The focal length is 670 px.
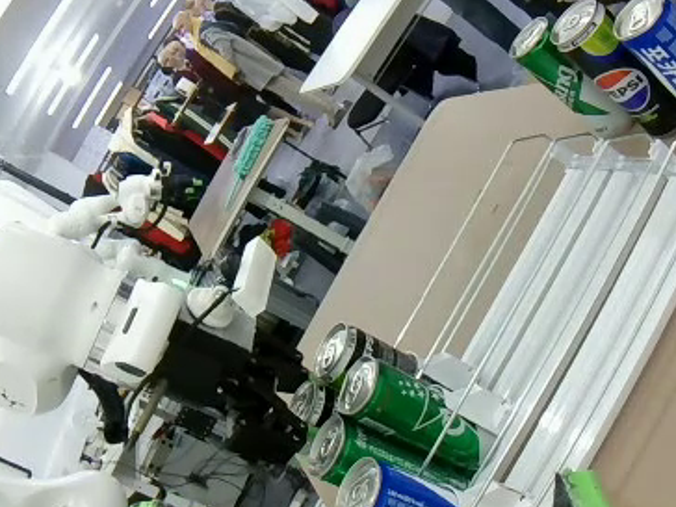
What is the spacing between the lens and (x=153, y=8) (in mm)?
4542

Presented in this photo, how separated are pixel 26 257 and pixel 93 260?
0.054m

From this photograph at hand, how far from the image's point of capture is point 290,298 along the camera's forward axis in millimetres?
2932

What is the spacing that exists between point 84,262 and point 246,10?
3172 millimetres

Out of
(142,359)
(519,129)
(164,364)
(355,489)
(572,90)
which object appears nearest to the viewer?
(355,489)

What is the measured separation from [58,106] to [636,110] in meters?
4.606

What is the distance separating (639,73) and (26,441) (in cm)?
303.9

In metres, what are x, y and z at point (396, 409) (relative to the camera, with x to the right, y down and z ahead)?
(0.043, 0.117, 0.498)

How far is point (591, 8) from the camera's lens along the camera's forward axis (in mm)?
506

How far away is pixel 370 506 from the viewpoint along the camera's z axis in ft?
1.352

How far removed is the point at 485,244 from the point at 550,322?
0.194 m

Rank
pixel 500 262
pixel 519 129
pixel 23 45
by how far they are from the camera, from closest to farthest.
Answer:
pixel 500 262
pixel 519 129
pixel 23 45

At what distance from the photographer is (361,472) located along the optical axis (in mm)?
441

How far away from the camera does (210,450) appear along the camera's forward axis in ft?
10.194

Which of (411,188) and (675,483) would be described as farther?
(411,188)

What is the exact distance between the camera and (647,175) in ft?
1.791

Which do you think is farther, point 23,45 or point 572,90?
point 23,45

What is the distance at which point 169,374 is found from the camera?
0.515 metres

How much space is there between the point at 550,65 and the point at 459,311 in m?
0.277

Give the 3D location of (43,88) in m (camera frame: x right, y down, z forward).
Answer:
(-2.044, -1.174, 4.319)

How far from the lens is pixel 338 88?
2074mm

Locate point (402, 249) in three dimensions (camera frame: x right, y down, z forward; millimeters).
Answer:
(88, -6, 930)
